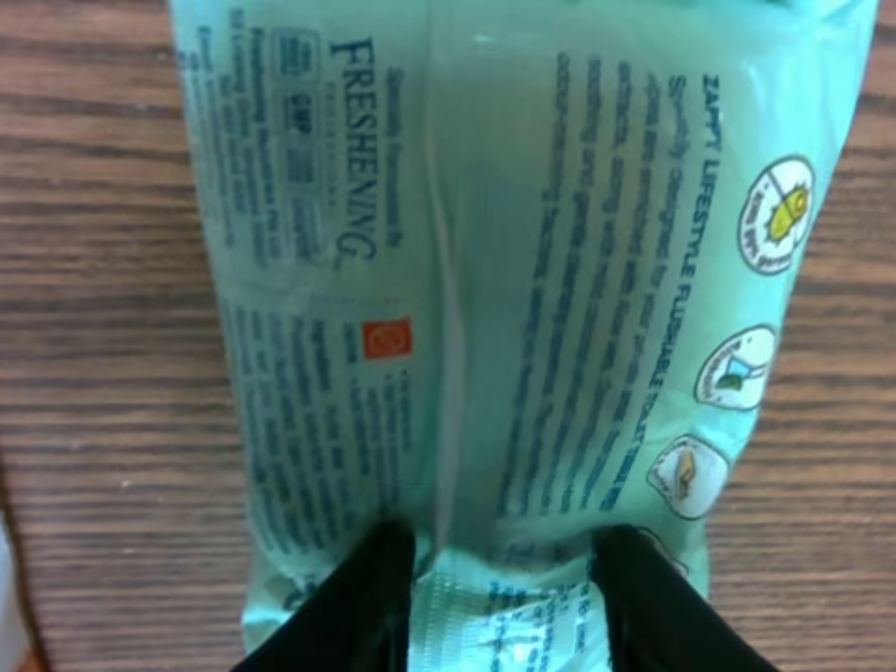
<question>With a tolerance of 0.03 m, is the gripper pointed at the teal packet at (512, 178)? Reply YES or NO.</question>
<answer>NO</answer>
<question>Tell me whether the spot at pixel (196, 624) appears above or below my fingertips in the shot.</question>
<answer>below</answer>
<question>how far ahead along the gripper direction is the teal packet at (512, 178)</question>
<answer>around 0.005 m</answer>
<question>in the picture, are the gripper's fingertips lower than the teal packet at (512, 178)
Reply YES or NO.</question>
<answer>YES</answer>
